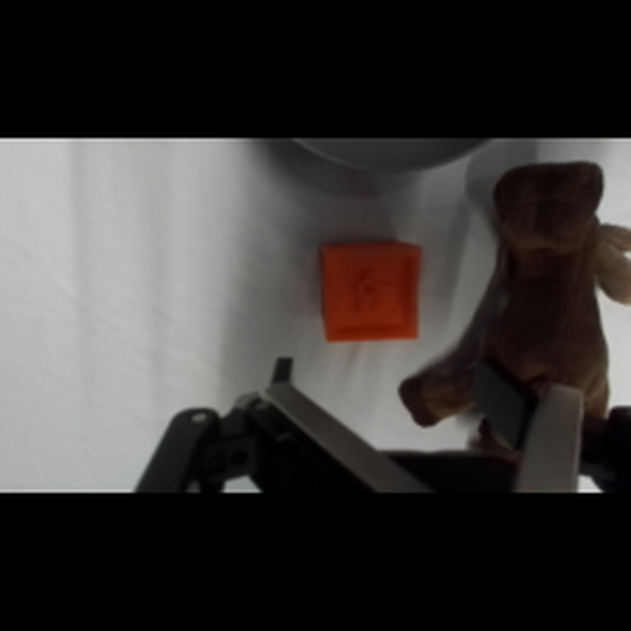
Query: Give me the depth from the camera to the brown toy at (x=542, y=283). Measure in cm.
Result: approximately 20.5 cm
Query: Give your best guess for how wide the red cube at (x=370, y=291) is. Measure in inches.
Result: approximately 2.2 in
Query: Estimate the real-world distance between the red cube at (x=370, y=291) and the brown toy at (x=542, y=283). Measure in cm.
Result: approximately 10.5 cm
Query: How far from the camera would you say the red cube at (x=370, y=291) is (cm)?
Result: approximately 19.5 cm
